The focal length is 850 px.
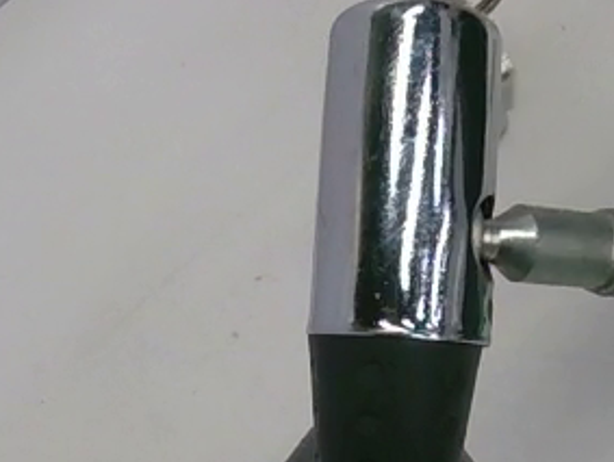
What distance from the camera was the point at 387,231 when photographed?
0.317ft

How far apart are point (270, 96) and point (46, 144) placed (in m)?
0.13

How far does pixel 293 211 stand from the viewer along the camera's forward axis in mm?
383

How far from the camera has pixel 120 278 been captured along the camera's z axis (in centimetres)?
40.4

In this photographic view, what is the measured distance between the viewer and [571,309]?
307mm

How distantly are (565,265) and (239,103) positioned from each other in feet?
1.12

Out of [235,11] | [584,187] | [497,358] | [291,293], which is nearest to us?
[497,358]

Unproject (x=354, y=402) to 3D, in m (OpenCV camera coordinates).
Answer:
(0.006, 0.020, 0.098)

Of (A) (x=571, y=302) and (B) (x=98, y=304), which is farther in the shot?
(B) (x=98, y=304)

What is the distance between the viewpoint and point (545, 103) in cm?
35.9

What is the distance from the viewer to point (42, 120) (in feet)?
1.59

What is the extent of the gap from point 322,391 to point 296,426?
0.23 m

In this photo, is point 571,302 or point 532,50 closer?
point 571,302

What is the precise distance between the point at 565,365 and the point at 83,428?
0.20 metres

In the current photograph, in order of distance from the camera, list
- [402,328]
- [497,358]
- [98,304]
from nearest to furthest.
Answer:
[402,328]
[497,358]
[98,304]

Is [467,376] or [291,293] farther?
[291,293]

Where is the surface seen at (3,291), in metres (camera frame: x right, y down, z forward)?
(-0.147, 0.031, 0.430)

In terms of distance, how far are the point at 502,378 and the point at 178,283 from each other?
6.15 inches

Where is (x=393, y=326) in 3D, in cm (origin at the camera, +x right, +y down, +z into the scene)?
(1.0, 1.1, 9.6)

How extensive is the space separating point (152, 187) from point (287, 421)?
0.15 metres

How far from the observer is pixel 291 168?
39.6 centimetres

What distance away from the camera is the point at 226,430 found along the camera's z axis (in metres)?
0.34

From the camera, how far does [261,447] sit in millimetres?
329
